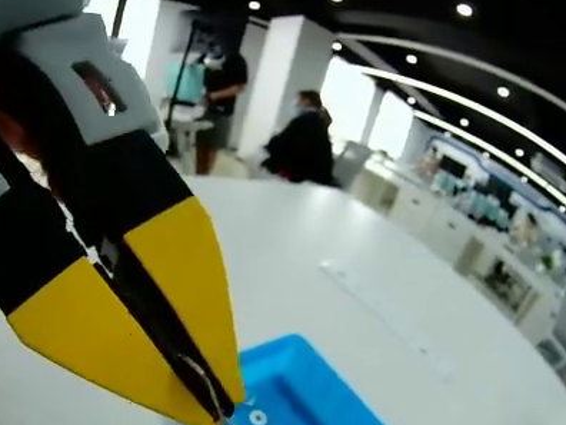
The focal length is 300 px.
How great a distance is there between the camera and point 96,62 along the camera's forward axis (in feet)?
0.229

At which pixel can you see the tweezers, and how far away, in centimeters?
(209,382), 6.0 centimeters

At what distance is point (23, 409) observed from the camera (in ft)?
0.450

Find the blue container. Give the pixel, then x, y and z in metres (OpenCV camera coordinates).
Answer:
(330, 421), at (0.054, 0.189, 0.233)

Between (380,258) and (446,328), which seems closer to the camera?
(446,328)

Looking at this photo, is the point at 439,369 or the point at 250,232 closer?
the point at 439,369

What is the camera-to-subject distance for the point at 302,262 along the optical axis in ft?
1.774

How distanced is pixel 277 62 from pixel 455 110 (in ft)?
10.678

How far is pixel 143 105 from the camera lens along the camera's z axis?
2.85 inches

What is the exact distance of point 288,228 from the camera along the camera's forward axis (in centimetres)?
67.1

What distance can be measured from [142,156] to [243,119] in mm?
4163

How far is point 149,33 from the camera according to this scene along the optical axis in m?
3.172

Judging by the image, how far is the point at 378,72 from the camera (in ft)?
15.038

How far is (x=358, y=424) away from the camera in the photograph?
21.4 cm

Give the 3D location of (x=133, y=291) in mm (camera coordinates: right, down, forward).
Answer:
(-35, 18, 63)

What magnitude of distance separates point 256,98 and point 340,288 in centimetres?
373.0

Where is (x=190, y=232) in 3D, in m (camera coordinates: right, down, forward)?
(-0.020, 0.004, 0.065)

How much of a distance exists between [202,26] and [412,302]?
1792mm
